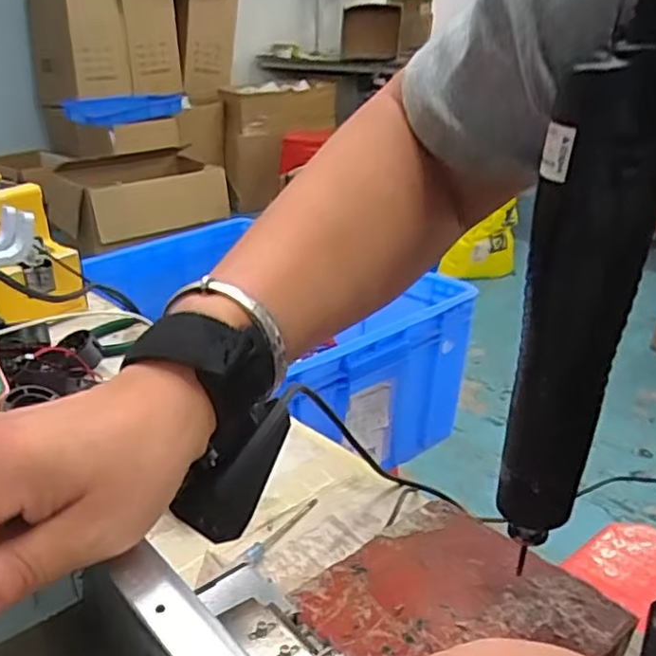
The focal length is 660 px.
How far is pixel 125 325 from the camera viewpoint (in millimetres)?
768

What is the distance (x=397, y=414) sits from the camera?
925 mm

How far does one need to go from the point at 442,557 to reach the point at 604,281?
0.191m

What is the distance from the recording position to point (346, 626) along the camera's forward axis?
0.327 meters

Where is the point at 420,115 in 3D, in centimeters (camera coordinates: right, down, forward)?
(3.6, -8.7, 31.5)

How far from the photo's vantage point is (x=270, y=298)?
0.271 m

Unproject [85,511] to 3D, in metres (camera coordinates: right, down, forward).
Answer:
(-0.078, 0.059, 0.193)

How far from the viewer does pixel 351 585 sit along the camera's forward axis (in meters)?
0.353

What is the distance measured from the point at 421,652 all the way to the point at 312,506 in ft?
0.570

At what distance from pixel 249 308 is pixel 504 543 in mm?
236

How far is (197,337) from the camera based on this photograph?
0.243 meters

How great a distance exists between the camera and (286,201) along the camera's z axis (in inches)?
12.32

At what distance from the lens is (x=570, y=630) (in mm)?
335

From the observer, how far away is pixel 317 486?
499 mm

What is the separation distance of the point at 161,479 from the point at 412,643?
0.180m

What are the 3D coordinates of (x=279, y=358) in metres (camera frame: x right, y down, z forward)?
(-0.022, 0.016, 0.274)

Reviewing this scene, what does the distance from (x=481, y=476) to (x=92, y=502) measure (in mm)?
1857
